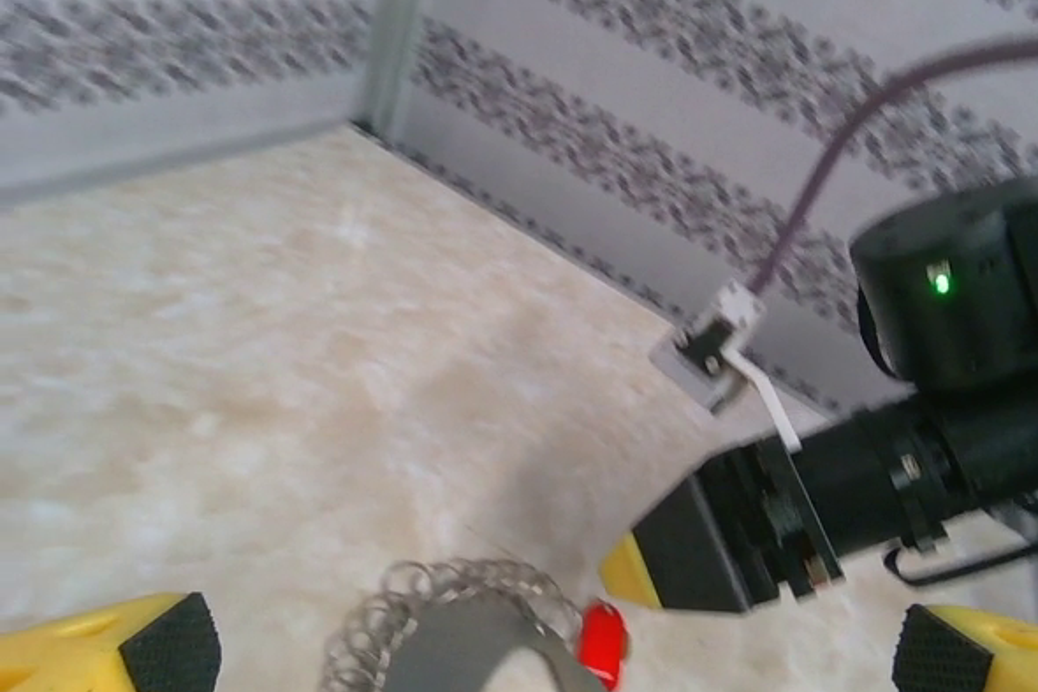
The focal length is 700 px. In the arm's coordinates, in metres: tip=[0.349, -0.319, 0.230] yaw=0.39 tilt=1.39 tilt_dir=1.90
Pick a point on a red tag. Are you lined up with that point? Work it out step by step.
Red tag: at (604, 640)
Spot straight below the gripper: below the image
Offset right in the image ≈ 0.096 m
Offset up in the image ≈ 0.140 m
Image right, in the arm's axes = (cos(yaw), sin(yaw)) = (cos(0.39), sin(0.39)) = (0.925, 0.380)
Image up, in the arm's axes = (-sin(yaw), cos(yaw)) = (-0.380, 0.925)
Move = offset right × image right + offset up × image up = 0.096 × (0.925, 0.380) + 0.140 × (-0.380, 0.925) = (0.036, 0.166) m
Goal = tip + move = (0.349, -0.319) + (0.036, 0.166) = (0.385, -0.153) m
Distance to move = √(0.036² + 0.166²) = 0.170 m
Lined up (within 0.02 m)? 0.170 ≥ 0.02, so no
